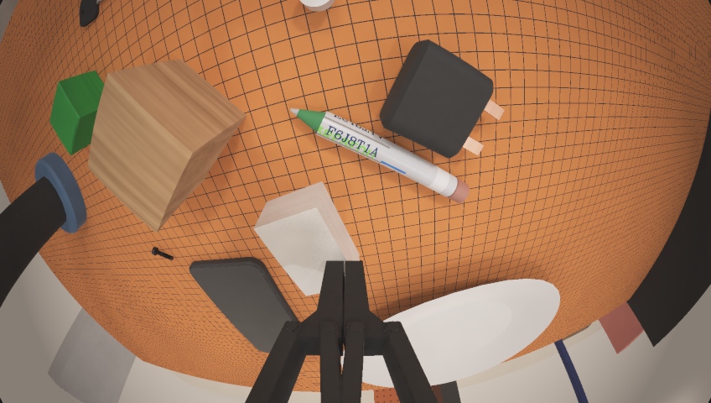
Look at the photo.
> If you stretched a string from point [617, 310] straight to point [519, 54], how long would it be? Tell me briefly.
Point [617, 310] and point [519, 54] are 50.2 inches apart.
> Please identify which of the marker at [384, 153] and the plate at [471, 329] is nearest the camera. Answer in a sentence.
In the depth comparison of the marker at [384, 153] and the plate at [471, 329], the closer one is the marker.
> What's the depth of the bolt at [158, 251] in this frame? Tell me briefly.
The bolt at [158, 251] is at a depth of 6.7 inches.
